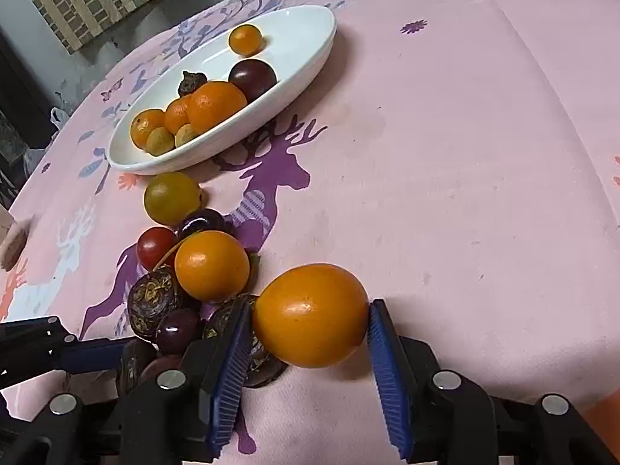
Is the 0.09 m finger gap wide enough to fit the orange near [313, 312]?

Yes.

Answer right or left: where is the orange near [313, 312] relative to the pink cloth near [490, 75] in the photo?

left

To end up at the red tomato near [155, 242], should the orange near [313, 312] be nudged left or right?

left

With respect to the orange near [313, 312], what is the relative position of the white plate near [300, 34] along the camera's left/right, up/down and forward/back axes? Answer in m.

0.012 to the left; 0.220 up; 0.248 forward

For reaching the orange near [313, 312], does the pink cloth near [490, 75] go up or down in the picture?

down

